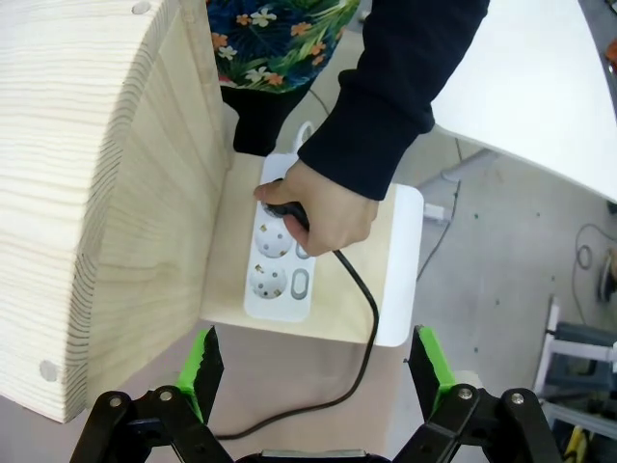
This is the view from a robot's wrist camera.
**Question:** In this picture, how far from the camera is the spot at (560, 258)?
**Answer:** 151.1 centimetres

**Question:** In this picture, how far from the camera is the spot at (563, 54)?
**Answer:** 60.4 centimetres

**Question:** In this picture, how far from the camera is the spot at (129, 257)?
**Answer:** 14.9 centimetres

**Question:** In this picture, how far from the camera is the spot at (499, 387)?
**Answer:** 137.7 centimetres

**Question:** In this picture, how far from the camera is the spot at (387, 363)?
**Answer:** 44.9 centimetres

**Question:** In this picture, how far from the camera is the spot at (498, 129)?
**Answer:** 53.7 centimetres

